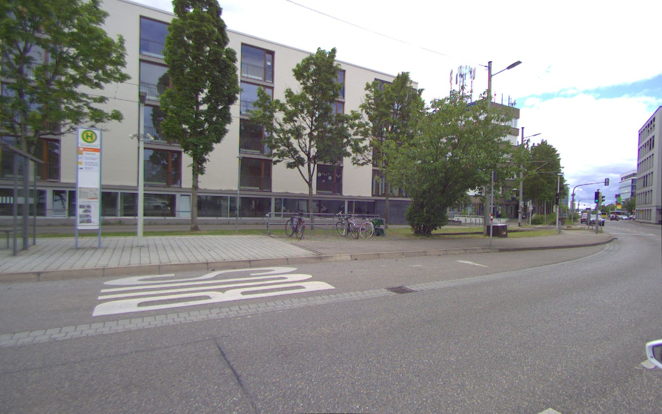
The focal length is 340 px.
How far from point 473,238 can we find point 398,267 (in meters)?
8.13

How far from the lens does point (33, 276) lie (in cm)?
626

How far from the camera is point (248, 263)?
328 inches

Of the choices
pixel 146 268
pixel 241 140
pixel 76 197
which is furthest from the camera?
pixel 241 140

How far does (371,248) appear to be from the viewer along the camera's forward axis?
10.6 metres

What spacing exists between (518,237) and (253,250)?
1373cm

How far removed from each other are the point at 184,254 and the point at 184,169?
16714mm

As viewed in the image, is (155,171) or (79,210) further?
(155,171)

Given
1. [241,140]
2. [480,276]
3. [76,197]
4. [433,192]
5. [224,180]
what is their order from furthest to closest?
1. [241,140]
2. [224,180]
3. [433,192]
4. [76,197]
5. [480,276]

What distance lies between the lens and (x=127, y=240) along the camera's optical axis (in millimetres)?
10071

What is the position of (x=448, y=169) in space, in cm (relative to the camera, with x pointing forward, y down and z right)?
(1443, -164, 489)

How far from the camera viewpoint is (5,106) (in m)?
15.5

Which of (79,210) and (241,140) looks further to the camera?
(241,140)

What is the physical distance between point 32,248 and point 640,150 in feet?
329

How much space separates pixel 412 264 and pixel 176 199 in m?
17.9

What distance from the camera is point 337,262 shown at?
29.9 ft

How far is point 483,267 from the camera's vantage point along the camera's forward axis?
30.8 feet

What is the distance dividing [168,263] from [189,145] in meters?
10.8

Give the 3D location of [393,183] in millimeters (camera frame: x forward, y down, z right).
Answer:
(14873, -1110, 2615)

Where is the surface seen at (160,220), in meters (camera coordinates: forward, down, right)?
(21.47, 0.66, -10.97)

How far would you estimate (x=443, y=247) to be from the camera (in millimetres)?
11939

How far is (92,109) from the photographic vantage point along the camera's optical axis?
14.6m

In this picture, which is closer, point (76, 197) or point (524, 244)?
point (76, 197)
